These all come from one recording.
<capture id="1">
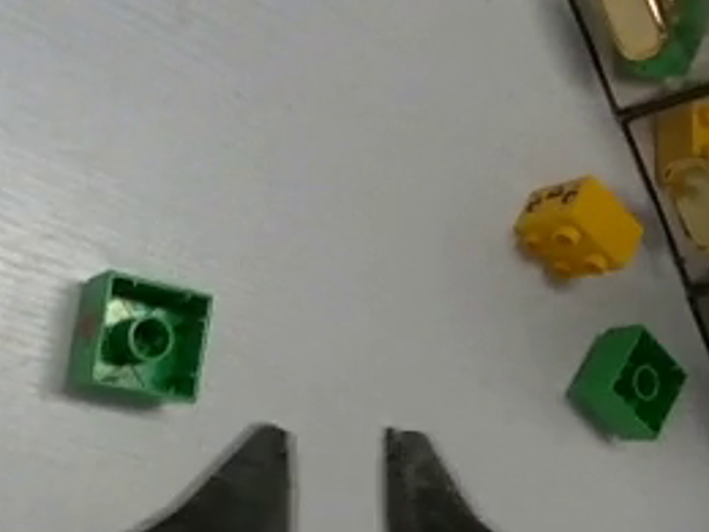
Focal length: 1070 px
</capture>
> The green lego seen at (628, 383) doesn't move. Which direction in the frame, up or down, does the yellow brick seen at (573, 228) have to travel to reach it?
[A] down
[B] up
A
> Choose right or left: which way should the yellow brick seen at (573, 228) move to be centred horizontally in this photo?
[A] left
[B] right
A
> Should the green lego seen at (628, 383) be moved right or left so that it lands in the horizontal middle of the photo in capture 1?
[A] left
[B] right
A
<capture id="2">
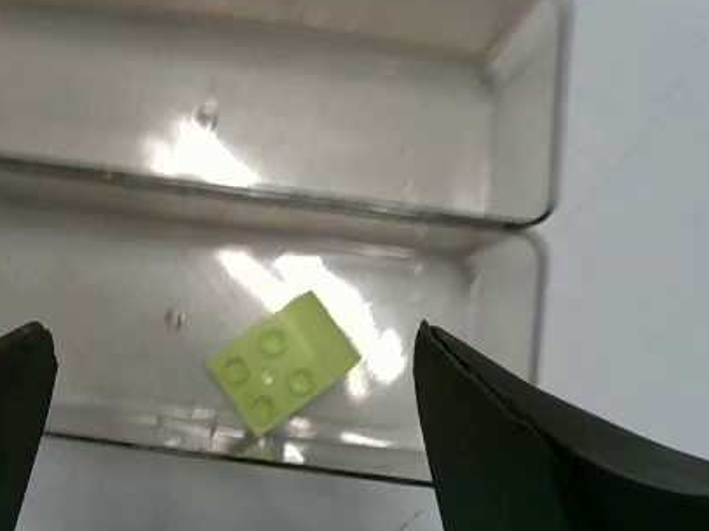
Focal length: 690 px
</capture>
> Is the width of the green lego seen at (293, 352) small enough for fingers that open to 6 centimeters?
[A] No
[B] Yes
B
